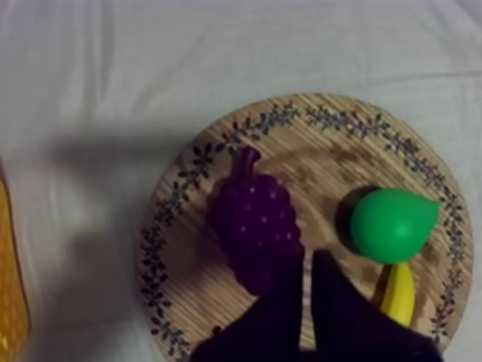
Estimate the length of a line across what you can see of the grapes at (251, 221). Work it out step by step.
Real span ≈ 6.8 cm
Edges: (217, 240), (289, 201)
Span in pixels = √((289 - 217)² + (240 - 201)²) = 82 px
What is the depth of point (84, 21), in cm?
30.8
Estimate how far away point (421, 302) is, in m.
0.347
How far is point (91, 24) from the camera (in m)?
0.310
